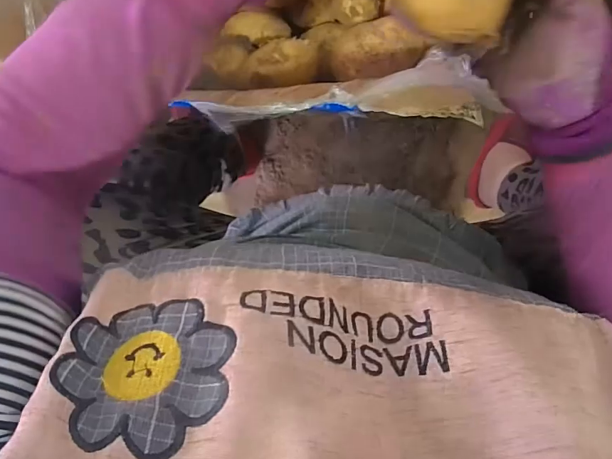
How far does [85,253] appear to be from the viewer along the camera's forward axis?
0.363 metres

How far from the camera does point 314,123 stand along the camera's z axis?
68.9 cm

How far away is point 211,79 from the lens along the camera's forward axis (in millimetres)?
440

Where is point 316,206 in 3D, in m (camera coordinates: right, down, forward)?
(0.009, -0.019, 0.349)

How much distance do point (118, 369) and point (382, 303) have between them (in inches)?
4.38

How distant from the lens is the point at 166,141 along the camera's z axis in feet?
1.672

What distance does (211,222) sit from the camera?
18.43 inches

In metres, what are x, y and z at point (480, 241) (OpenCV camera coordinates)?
(0.145, 0.010, 0.343)

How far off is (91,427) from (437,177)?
66.6 centimetres

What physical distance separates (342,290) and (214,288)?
55mm

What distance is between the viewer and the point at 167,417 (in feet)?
0.414

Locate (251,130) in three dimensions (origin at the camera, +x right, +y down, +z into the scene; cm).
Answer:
(-9.1, -16.7, 71.9)

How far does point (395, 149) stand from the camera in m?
0.695

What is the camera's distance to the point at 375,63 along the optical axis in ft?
1.283

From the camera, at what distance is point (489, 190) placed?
634mm
